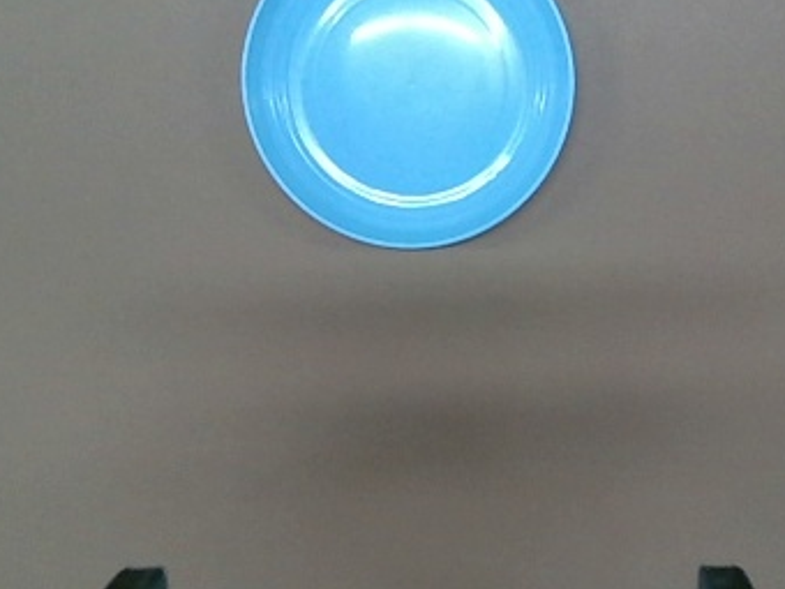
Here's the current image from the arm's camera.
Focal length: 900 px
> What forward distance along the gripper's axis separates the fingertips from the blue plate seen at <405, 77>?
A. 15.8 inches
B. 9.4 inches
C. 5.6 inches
A
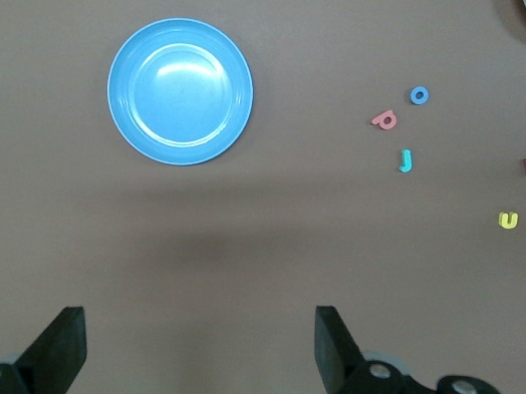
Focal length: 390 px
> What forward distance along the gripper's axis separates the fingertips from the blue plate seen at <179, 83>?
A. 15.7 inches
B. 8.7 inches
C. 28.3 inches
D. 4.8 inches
A
